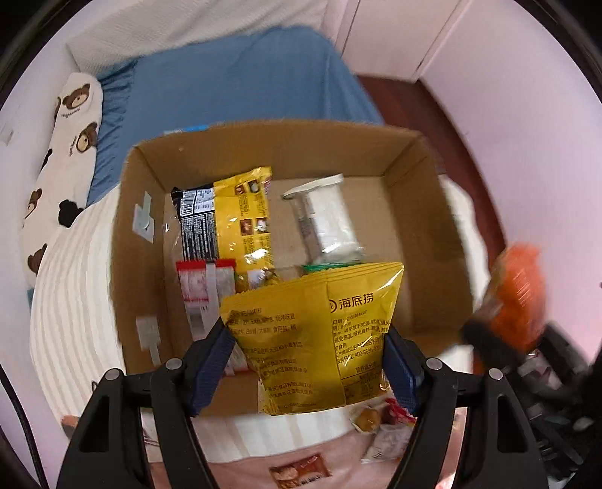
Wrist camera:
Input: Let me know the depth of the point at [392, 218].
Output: About 29.2 cm.
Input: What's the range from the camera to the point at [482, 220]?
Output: 124.6 cm.
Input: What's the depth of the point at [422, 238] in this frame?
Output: The depth is 24.7 cm.
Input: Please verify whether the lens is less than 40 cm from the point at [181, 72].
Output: Nope.
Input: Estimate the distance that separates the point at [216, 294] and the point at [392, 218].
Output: 23.7 cm or so.
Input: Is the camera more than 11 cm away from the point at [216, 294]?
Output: Yep.
